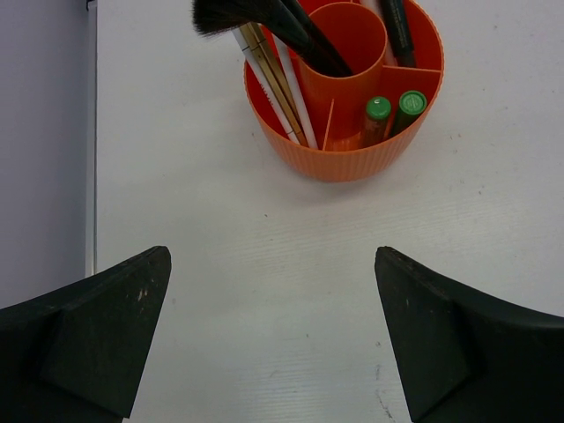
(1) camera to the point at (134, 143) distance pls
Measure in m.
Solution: ~0.377 m.
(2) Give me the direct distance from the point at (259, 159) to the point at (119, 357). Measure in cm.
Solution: ~26.7 cm.
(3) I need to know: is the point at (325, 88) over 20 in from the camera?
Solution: No.
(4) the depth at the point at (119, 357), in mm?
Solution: ~104 mm.
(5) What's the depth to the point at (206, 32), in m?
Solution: ~0.192 m.
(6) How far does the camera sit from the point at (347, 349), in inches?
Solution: ~11.8 in.
